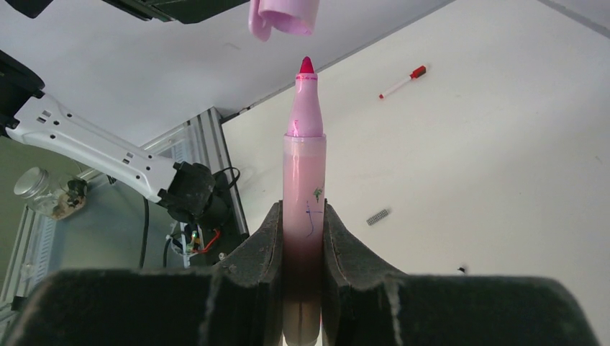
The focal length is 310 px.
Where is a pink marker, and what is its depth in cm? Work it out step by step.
Position in the image: (303, 137)
Endpoints: (283, 201), (324, 201)
Size in the image = 324 - 283 = 41 px
Physical size ≈ 1.4 cm
Distance from the camera = focal length * physical size / size in the image = 310 * 1.4 / 41 = 10.6 cm
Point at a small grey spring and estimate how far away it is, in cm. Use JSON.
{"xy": [384, 213], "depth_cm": 49.2}
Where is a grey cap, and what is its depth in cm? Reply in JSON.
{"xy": [30, 183], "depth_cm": 66.9}
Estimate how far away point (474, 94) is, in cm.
55.0
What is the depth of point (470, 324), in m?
0.031
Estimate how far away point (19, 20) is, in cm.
52.0
